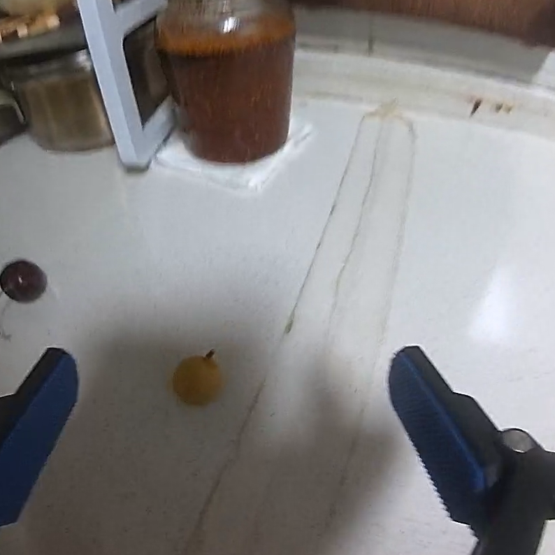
In reality, the yellow fruit is 0.9 inches wide.
Measured from the camera, the yellow fruit is 7.3 inches away.
